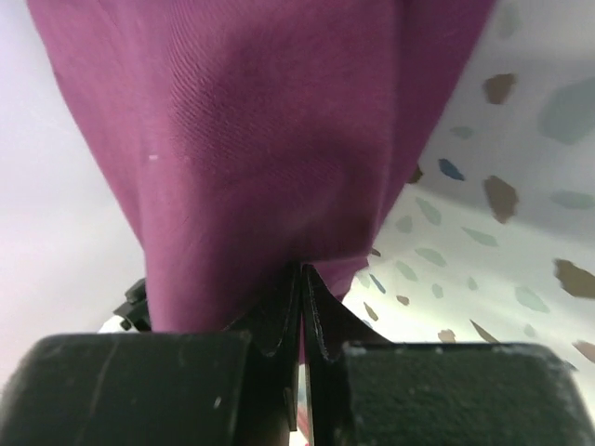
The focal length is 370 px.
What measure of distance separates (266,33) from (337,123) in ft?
0.11

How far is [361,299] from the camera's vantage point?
274mm

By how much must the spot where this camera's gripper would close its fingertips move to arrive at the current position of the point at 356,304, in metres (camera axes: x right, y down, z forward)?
(0.042, 0.041, 0.137)

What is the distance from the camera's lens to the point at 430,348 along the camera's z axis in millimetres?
33

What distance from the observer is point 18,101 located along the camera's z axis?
1.785 feet

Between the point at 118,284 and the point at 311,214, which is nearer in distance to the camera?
the point at 311,214

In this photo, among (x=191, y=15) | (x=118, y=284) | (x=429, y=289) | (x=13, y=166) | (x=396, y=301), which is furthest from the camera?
(x=118, y=284)

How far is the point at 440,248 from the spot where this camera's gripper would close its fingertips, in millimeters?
71

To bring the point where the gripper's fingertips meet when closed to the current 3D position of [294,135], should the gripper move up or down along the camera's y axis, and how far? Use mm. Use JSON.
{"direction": "up", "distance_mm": 46}

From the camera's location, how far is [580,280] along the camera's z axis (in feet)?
0.43

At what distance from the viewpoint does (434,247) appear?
178 mm

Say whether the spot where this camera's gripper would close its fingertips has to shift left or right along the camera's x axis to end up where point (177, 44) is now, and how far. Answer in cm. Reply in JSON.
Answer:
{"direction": "left", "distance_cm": 3.1}

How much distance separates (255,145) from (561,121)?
0.09 m

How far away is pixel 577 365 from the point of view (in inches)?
6.12

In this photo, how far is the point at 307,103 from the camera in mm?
107

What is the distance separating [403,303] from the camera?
232mm

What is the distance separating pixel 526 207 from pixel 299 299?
0.284 feet

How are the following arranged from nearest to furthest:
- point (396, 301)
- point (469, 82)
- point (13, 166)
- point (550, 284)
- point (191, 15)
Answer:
point (191, 15)
point (469, 82)
point (550, 284)
point (396, 301)
point (13, 166)

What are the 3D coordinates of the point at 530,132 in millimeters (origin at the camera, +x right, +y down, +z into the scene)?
(70, -30, 112)

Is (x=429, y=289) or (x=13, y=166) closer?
(x=429, y=289)

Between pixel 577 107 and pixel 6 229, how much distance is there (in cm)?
75.1

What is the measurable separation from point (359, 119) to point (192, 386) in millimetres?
101

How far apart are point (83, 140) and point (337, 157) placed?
64.4 centimetres

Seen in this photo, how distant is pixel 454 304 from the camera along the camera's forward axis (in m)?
0.19

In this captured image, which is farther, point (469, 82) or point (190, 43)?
point (469, 82)

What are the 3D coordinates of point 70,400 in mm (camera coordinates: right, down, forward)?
(-20, 14, 30)

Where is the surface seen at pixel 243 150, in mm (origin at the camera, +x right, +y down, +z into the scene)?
(-18, -23, 106)
